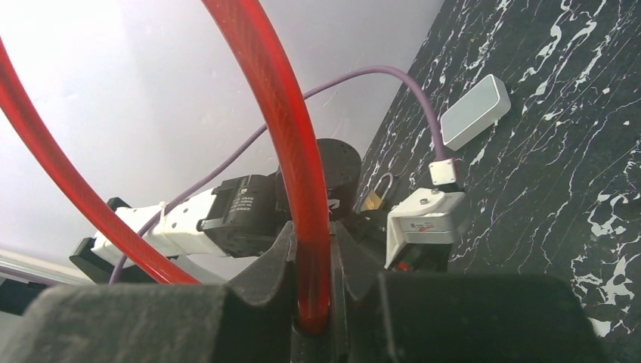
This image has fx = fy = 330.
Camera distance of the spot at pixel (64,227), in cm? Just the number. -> 78.8
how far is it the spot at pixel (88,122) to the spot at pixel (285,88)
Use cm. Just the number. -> 84.0
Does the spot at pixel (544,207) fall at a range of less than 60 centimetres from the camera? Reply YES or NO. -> YES.
